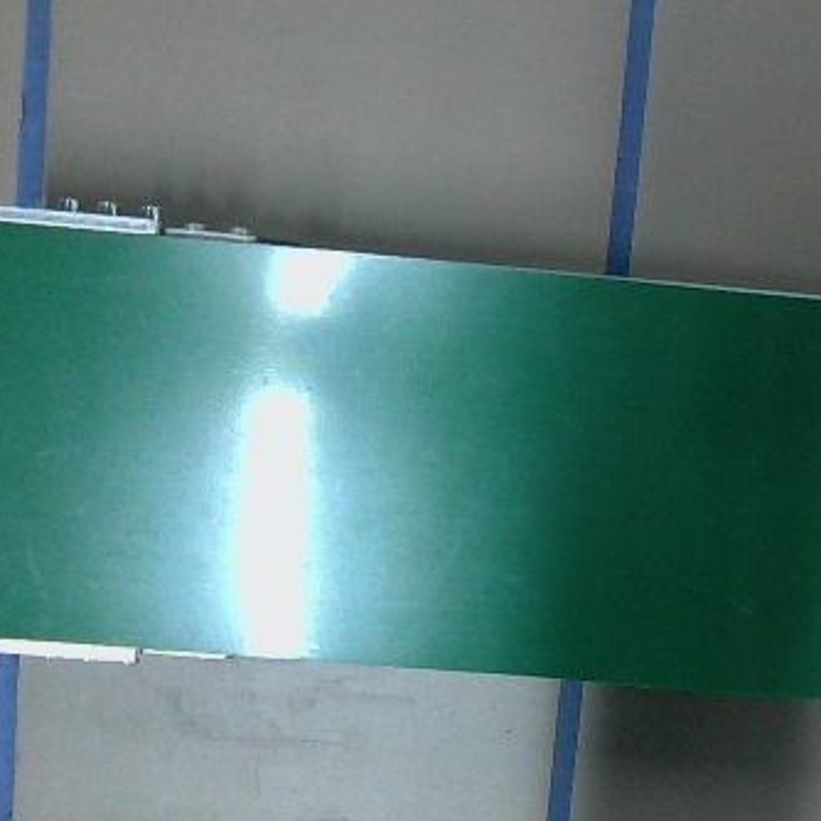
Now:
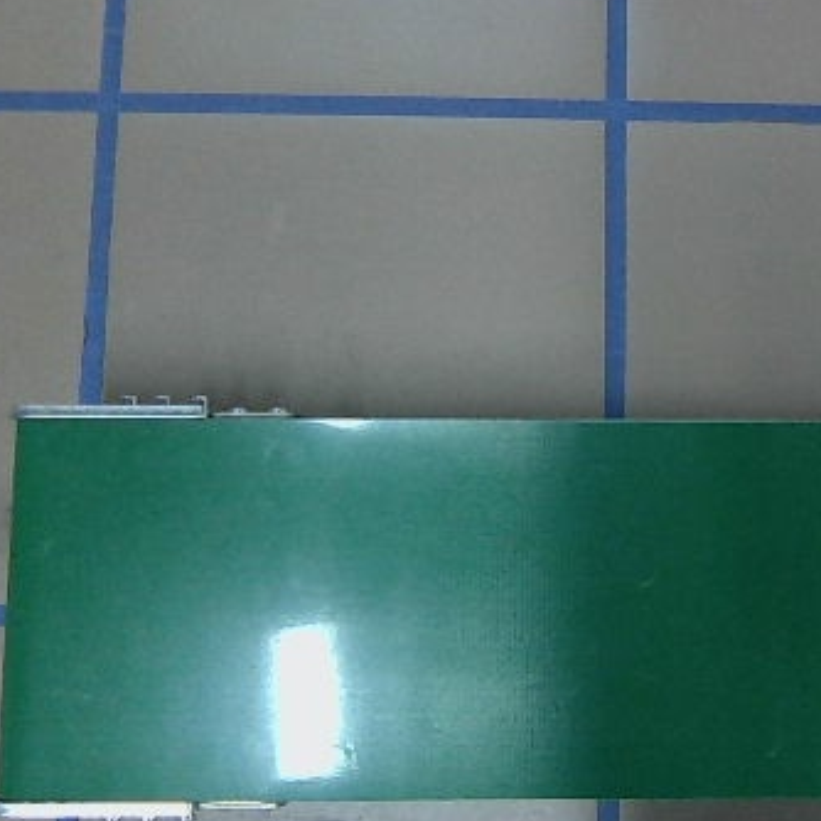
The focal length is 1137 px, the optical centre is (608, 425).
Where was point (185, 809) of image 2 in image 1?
[130, 654]
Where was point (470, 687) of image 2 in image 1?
[437, 554]
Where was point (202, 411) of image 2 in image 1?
[153, 226]
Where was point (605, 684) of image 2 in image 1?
[582, 564]
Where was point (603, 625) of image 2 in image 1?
[585, 502]
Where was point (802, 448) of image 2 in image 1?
out of view
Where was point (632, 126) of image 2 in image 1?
out of view
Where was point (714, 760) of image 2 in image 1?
[689, 651]
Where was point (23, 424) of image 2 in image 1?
out of view
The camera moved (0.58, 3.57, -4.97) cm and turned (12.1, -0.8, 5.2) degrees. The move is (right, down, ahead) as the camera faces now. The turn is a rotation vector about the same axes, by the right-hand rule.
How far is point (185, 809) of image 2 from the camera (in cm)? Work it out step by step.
Match in image 1: (130, 654)
Lens distortion: small
Corrected for the turn = (130, 654) rotated by (-12.1, 0.8, -5.2) degrees = (150, 963)
Shift in y = 963 - 809 = 154 px
Pixels from centre = 963 - 425 = 538 px
Depth = (focal length * move down - pixels from centre * move ahead) / shift = (1137 * 3.57 - 538 * (-4.97)) / 154 = (4059.09 - (-2673.86)) / 154 = 6732.95 / 154 = 43.7 cm
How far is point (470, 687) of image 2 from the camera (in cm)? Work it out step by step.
Match in image 1: (437, 554)
Lens distortion: small
Corrected for the turn = (437, 554) rotated by (-12.1, 0.8, -5.2) degrees = (469, 822)
Shift in y = 822 - 687 = 135 px
Pixels from centre = 822 - 425 = 397 px
Depth = (focal length * move down - pixels from centre * move ahead) / shift = (1137 * 3.57 - 397 * (-4.97)) / 135 = (4059.09 - (-1973.09)) / 135 = 6032.18 / 135 = 44.7 cm
